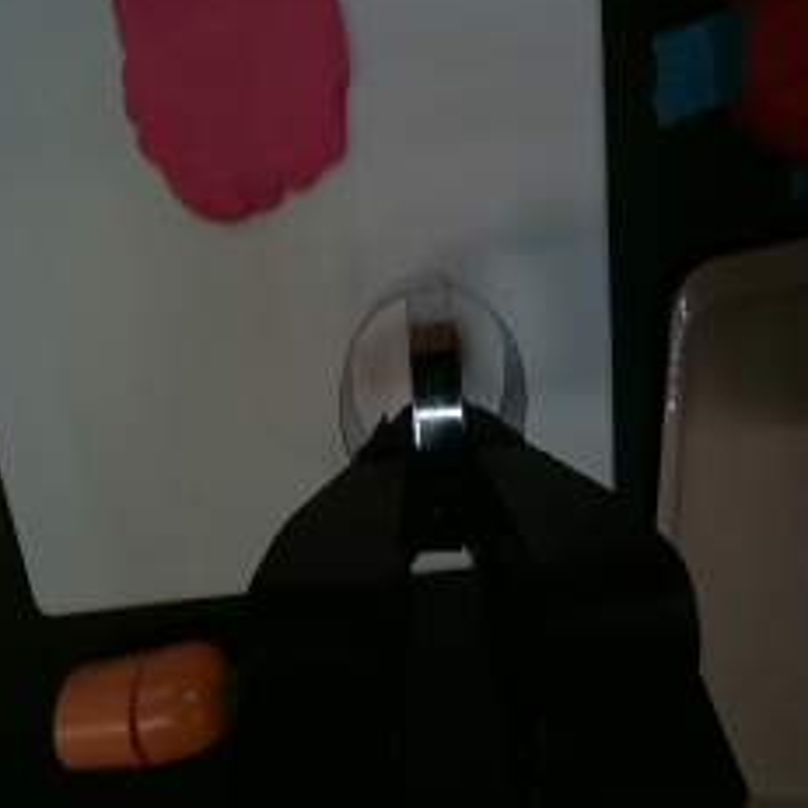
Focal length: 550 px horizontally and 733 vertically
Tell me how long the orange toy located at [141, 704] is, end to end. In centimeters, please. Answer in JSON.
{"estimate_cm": 7.8}
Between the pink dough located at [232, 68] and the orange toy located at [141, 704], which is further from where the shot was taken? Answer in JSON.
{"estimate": "orange toy"}
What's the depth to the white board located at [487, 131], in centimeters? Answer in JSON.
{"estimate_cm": 20.5}
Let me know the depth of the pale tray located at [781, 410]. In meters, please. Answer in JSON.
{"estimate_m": 0.226}
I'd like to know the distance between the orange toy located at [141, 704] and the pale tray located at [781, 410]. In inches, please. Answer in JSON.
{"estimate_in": 11.4}
